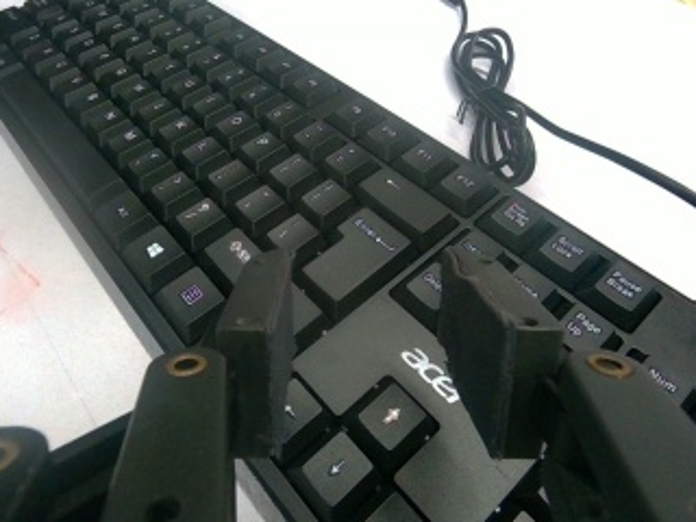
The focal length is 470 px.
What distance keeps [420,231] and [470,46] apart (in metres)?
0.149

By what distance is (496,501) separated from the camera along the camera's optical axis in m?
0.114

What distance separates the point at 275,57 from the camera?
0.223m

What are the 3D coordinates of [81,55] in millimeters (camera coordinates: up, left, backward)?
(102, 133, -227)

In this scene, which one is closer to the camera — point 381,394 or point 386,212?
point 381,394

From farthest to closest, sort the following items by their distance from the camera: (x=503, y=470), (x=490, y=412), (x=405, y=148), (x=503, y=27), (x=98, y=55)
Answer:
1. (x=503, y=27)
2. (x=98, y=55)
3. (x=405, y=148)
4. (x=503, y=470)
5. (x=490, y=412)

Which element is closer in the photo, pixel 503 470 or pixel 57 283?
pixel 503 470

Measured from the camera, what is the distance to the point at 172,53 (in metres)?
0.231

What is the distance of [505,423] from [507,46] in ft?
0.731

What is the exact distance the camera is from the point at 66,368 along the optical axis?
14.9cm

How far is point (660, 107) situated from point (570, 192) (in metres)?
0.085

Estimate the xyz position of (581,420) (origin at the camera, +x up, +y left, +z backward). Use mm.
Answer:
(-21, -31, -64)

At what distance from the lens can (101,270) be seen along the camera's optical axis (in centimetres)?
17.2

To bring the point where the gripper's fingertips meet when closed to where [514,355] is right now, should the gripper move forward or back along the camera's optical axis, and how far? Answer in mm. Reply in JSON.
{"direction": "back", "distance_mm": 40}

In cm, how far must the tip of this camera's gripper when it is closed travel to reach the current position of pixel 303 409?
3.8

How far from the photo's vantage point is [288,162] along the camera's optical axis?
0.177 metres

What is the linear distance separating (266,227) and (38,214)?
105 millimetres

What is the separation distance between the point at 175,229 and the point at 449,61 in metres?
0.180

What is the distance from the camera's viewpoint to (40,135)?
0.194 meters

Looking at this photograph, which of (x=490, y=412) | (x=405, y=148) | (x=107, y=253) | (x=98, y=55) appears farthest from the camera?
(x=98, y=55)

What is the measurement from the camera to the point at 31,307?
16.3 cm

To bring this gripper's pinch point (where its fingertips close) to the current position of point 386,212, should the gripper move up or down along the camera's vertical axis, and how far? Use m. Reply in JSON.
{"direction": "up", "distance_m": 0.023}

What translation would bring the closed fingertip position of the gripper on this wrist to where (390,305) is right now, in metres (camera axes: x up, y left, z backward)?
(-0.007, -0.009, -0.033)

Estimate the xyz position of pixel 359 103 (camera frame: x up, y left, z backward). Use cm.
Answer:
(6.6, -0.5, -19.8)

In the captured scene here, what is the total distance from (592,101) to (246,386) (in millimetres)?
238

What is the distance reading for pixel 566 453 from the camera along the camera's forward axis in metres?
0.070

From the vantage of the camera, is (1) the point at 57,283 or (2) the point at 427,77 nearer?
(1) the point at 57,283
